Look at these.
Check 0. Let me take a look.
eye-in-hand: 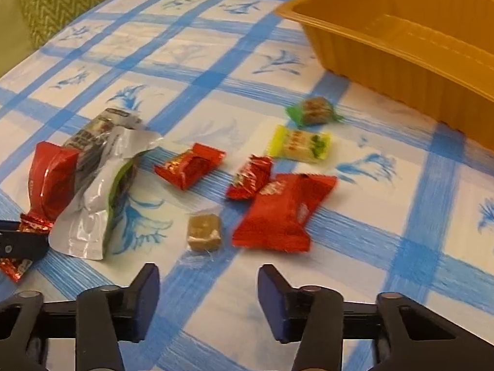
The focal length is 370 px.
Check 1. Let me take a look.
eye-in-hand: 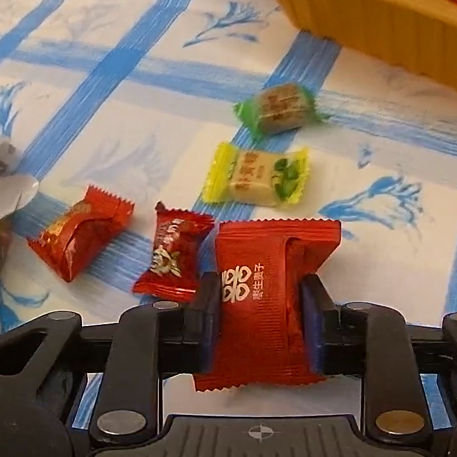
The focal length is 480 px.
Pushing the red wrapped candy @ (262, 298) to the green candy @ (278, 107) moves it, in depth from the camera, farther
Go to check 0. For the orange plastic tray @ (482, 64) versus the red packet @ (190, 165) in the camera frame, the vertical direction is up.
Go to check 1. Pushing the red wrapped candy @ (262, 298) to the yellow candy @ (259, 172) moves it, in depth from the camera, farther
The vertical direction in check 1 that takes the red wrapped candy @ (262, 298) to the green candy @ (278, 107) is up.
